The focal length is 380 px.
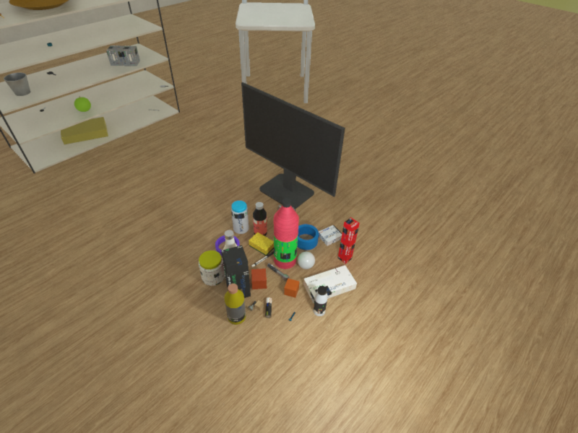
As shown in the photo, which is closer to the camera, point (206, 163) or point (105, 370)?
point (105, 370)

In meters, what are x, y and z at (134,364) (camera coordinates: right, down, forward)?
(-0.480, 0.460, 1.174)

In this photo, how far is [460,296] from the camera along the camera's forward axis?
1384 mm

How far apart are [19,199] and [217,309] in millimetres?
1104

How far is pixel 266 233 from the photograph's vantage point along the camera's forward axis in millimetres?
1582

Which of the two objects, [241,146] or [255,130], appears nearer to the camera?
[255,130]

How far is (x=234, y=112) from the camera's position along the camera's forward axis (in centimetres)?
228.9

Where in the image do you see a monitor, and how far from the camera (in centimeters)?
(292, 145), 157.6 centimeters

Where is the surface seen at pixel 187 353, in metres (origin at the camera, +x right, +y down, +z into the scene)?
(-0.322, 0.435, 1.205)

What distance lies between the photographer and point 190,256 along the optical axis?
1.49m

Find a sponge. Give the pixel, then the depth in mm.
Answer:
(261,244), 1496 mm

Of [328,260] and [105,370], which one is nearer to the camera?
[105,370]

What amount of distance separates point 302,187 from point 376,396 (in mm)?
961

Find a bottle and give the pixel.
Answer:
[320, 301]

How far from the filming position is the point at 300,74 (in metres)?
2.66

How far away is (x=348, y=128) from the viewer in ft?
7.21

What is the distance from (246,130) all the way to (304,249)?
62.0 centimetres

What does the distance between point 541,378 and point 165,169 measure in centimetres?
172.4

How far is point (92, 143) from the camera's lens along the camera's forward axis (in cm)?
200.5

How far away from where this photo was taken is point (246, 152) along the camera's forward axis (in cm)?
199.7
